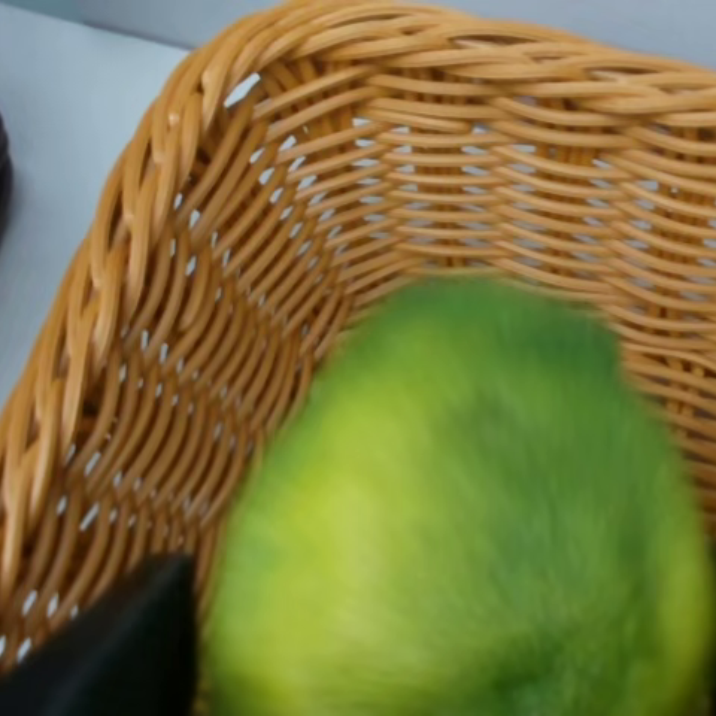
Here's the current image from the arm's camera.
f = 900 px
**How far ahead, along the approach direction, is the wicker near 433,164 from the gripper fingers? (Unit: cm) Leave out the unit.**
9.7

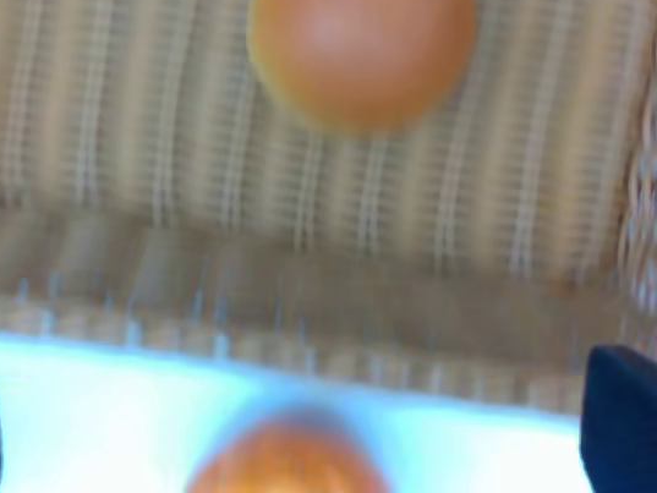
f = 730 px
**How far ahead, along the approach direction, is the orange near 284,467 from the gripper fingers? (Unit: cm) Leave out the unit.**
8.1

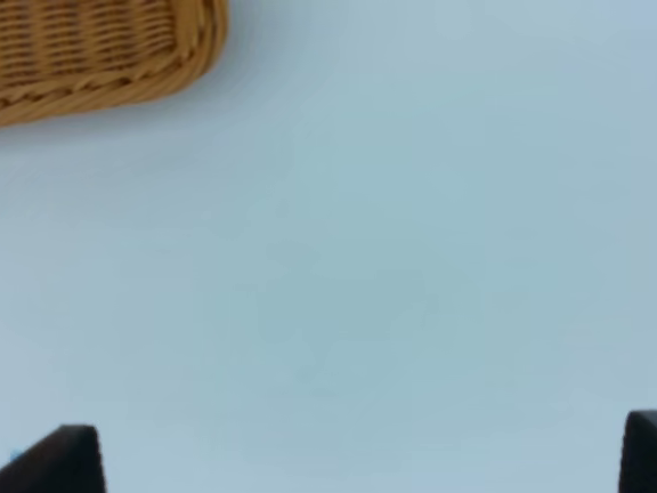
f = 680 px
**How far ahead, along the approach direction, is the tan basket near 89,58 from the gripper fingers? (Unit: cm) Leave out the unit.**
28.6

